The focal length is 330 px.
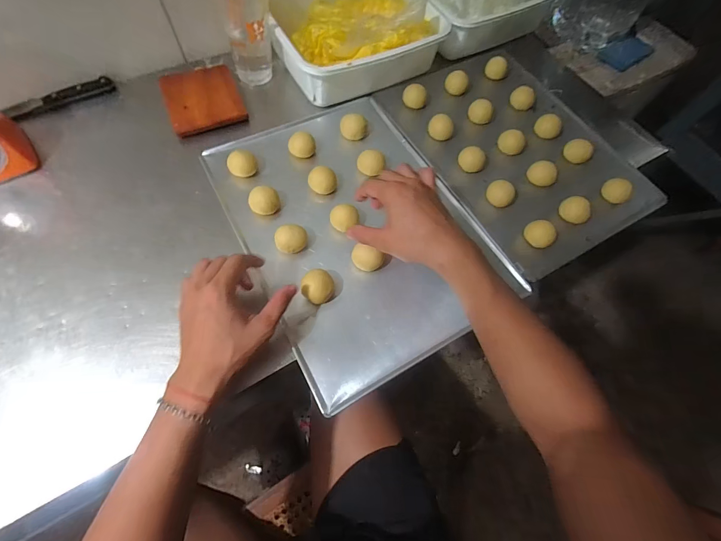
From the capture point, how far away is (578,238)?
0.514m

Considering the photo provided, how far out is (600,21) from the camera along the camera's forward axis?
0.830m

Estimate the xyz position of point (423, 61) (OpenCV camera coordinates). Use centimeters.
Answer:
(12.3, -40.8, 64.5)

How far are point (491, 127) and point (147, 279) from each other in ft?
2.035

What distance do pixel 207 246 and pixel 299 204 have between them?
0.147 metres

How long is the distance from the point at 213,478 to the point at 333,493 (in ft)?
2.028

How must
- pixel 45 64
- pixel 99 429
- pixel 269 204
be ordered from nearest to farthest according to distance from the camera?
pixel 99 429, pixel 269 204, pixel 45 64

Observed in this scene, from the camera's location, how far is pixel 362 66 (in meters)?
0.536

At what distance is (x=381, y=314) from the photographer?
446 millimetres

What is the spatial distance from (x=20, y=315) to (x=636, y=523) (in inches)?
25.88

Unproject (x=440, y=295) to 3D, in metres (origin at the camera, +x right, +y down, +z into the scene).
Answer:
(0.105, 0.033, 0.434)

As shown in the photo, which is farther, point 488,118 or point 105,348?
point 488,118

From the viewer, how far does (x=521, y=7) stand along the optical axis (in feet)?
2.091

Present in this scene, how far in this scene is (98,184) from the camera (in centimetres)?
50.5

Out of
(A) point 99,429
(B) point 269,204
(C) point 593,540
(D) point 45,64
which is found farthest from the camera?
(D) point 45,64

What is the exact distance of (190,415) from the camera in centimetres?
31.2

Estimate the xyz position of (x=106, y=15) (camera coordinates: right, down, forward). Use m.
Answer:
(-0.428, -0.430, 0.558)

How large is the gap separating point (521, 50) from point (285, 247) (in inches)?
29.77

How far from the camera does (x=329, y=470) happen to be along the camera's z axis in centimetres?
56.7

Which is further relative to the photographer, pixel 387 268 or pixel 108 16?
pixel 108 16

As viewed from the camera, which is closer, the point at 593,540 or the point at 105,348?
the point at 593,540

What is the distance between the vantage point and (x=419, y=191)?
14.99 inches

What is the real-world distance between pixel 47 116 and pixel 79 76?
10.0cm
